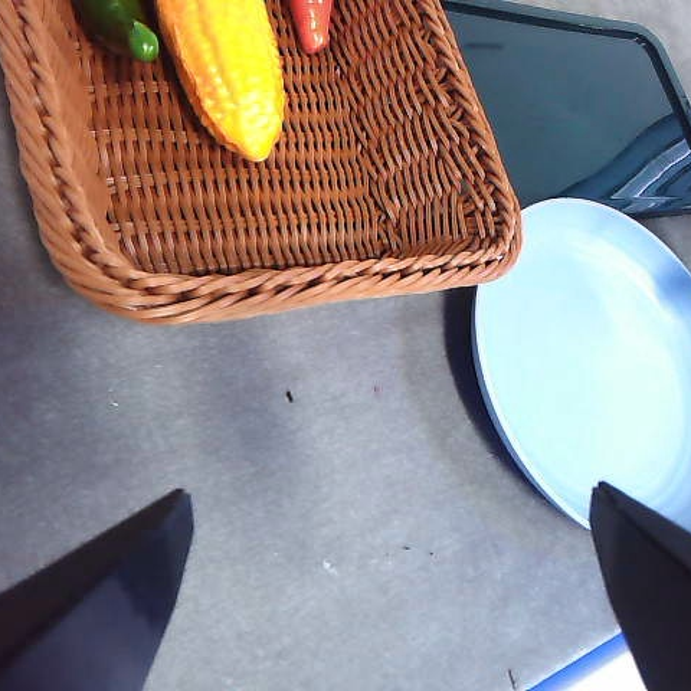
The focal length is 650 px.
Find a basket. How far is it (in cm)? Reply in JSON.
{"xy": [282, 282], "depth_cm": 22.9}
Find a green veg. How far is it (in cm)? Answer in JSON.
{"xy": [117, 22], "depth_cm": 25.7}
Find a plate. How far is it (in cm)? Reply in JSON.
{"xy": [613, 362], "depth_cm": 39.8}
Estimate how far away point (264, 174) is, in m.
0.31
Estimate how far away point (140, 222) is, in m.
0.27
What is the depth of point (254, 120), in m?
0.28
